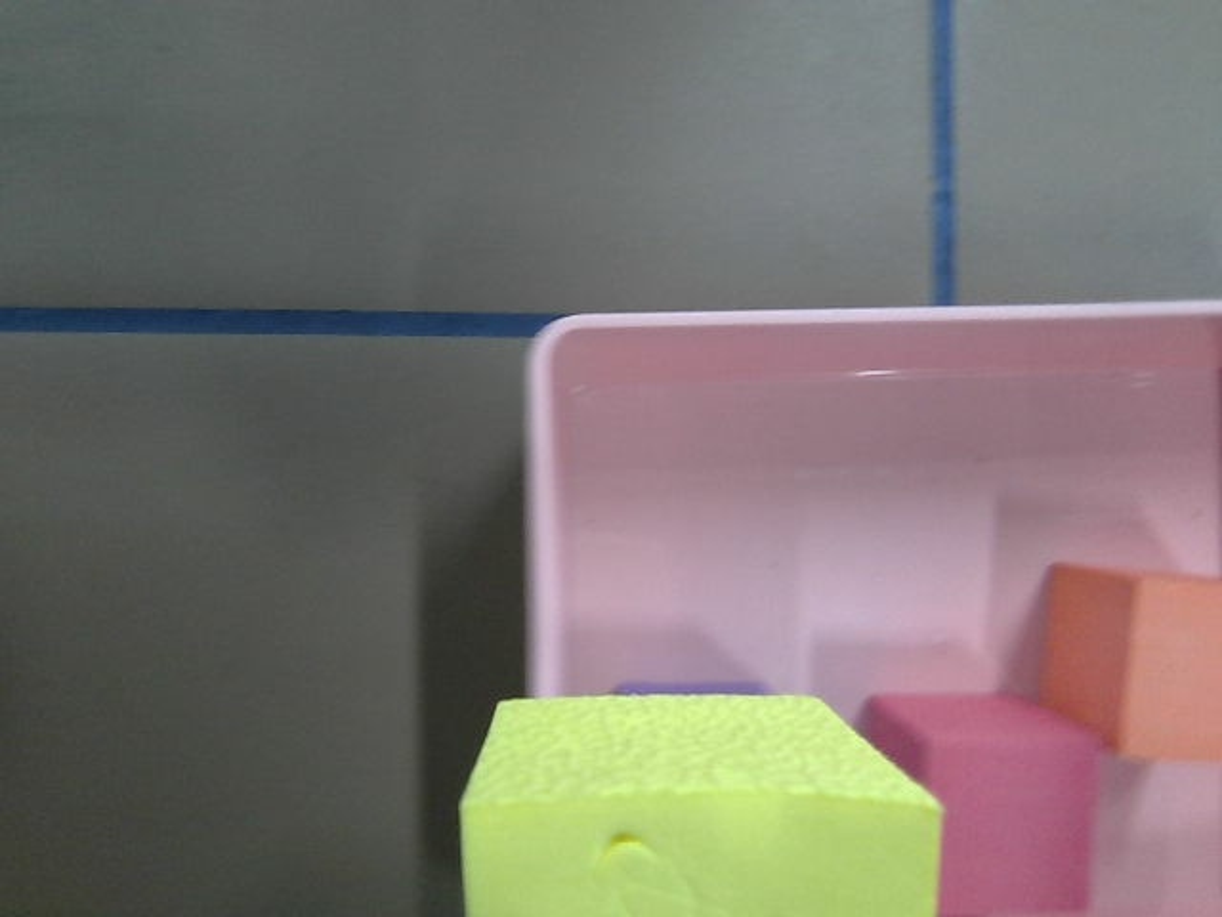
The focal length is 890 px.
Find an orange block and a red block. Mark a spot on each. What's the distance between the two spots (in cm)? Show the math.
Orange block: at (1135, 639), depth ≈ 31.7 cm
Red block: at (1012, 768), depth ≈ 31.1 cm
Gap in the image plane ≈ 6.4 cm
Depth gap = 31.7 − 31.1 = 0.6 cm
Total distance = √(gap in the image plane² + depth gap²) = √(6.4² + 0.6²) = 6.4 cm
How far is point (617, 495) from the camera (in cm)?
36.6
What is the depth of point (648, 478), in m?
0.367
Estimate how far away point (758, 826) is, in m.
0.127
